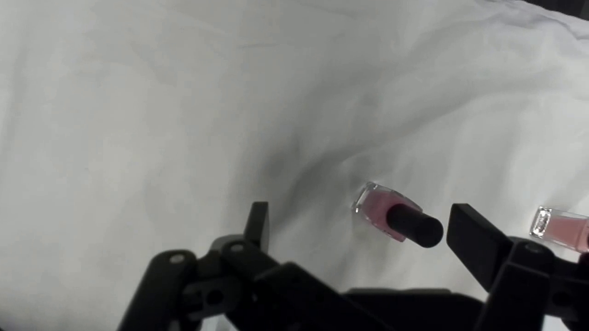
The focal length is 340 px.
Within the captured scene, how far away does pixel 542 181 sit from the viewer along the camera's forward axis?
0.917ft

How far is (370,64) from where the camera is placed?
0.250 meters

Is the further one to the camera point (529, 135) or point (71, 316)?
point (529, 135)

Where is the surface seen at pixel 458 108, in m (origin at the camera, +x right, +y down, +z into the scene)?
(0.126, -0.046, 0.263)

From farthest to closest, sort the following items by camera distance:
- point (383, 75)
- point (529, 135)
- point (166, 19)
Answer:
point (529, 135)
point (383, 75)
point (166, 19)

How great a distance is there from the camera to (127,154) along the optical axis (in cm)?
23.1

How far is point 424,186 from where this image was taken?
26.5 cm

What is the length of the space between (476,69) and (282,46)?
15.1cm

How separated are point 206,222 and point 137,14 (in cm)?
14.8

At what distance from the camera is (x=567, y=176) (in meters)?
0.282

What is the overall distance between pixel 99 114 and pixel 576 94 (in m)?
0.364

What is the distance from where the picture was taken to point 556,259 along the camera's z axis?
116 millimetres

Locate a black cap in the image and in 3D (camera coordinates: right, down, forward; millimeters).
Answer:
(417,226), at (67, 33, 187)

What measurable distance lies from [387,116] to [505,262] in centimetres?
16.9

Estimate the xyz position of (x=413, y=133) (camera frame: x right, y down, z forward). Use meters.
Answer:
(0.090, -0.026, 0.259)

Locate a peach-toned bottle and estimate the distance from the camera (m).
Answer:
[563, 229], 0.260 m

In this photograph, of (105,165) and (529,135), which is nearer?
(105,165)

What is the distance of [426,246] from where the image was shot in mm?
188

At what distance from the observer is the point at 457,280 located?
0.908ft
